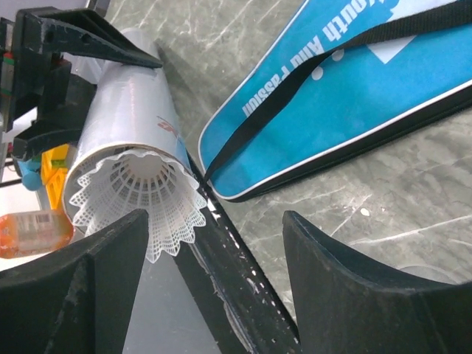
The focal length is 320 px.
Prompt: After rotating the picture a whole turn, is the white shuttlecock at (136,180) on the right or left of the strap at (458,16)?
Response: left

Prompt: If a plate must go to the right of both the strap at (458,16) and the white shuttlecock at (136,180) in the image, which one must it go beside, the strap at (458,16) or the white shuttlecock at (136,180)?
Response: the strap

